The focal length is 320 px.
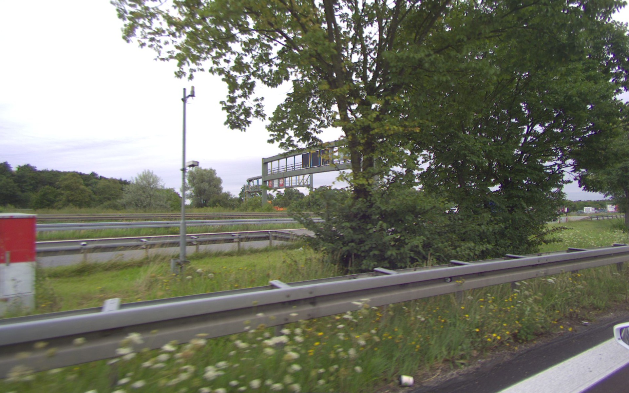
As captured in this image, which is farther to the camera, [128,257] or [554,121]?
[554,121]

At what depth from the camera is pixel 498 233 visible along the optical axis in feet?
31.6

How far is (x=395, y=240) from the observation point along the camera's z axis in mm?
5325

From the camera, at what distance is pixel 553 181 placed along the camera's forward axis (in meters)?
11.4

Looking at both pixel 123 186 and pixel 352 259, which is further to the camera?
pixel 123 186

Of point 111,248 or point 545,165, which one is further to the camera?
point 545,165

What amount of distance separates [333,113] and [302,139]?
286 centimetres

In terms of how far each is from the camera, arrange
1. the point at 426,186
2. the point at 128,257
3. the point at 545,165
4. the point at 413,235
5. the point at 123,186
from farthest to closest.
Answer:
the point at 123,186 > the point at 426,186 > the point at 545,165 > the point at 128,257 > the point at 413,235

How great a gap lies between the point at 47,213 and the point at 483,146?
36582 millimetres

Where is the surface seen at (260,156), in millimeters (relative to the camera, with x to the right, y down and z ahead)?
(-8222, -6020, 47399)

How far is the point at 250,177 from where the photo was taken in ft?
230

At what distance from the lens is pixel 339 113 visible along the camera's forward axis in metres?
5.34

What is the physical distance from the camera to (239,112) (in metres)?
7.03

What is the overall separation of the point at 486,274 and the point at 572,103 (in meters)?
6.63

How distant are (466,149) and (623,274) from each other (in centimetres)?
389

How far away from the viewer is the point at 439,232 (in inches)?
234

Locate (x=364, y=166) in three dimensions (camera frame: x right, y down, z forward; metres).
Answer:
(0.86, -0.57, 5.79)

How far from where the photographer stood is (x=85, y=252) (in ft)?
24.8

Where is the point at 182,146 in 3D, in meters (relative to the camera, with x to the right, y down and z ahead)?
(-2.86, -1.07, 6.86)

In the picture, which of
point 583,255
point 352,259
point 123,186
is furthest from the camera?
point 123,186

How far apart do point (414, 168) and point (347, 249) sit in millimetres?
1644

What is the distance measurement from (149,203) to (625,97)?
119 ft

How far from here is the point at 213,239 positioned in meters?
10.0
